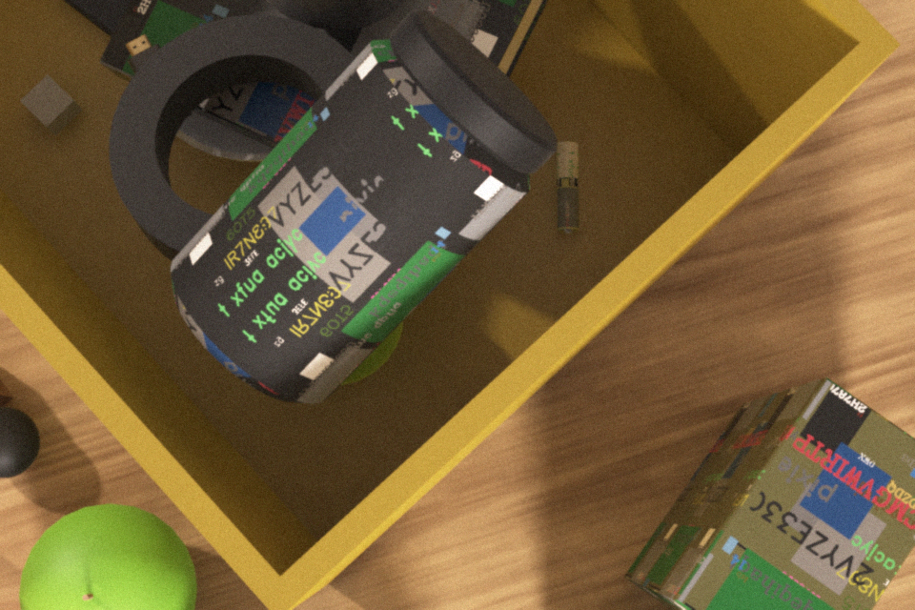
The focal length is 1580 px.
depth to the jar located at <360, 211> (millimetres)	551
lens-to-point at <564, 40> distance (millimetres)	789
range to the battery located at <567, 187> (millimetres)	769
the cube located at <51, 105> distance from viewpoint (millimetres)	765
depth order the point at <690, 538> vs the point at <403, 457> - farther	point at <403, 457>
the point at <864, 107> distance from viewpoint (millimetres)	788
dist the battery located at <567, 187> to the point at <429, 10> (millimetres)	123
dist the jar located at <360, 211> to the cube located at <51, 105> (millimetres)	276
